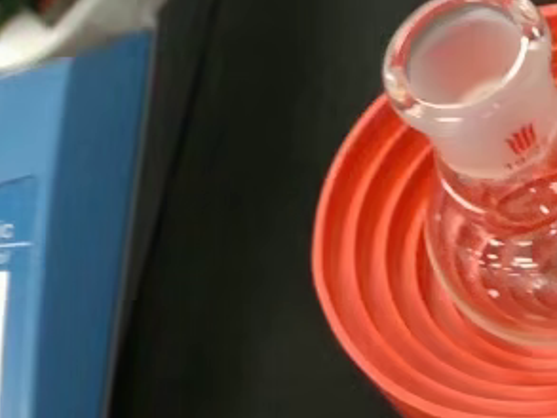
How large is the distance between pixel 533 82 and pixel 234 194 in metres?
0.15

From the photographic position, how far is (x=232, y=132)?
32.7cm

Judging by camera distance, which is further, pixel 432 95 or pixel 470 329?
pixel 470 329

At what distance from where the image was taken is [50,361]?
0.25m

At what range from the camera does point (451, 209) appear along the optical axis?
0.21 metres

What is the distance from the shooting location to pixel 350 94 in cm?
31.7

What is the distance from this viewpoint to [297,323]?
283mm

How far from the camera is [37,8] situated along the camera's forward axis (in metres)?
0.27

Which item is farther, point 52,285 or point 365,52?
point 365,52

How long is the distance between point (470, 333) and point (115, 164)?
10.0 centimetres

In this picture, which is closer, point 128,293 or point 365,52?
point 128,293

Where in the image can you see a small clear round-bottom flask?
(535,204)

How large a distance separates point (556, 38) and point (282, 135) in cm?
9.9

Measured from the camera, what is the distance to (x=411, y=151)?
24.2 centimetres

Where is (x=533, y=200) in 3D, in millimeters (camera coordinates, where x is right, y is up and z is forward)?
(43, 2, 196)

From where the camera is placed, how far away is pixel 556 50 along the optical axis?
9.38 inches

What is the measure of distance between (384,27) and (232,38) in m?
0.05

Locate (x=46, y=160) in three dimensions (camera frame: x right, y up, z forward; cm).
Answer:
(-5.0, 1.0, 26.3)
